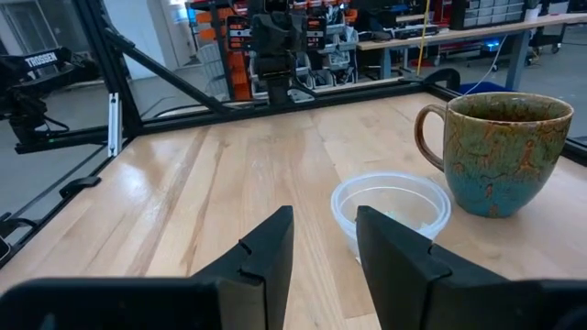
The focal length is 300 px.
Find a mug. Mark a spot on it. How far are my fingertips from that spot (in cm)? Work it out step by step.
Where the fingertips would meet: at (325, 217), depth ≈ 10.9 cm
Mug: at (506, 127), depth ≈ 24.5 cm
Forward = object depth − fingertip depth = 24.5 − 10.9 = 13.6 cm
Right of the fingertips ≈ 16.5 cm
Down from the fingertips ≈ -5.2 cm
Distance = √(forward² + right² + down²) = √(13.6² + 16.5² + (-5.2)²) = 22.0 cm
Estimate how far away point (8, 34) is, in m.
4.185
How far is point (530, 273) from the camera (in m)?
0.243
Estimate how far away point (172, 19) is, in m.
4.885
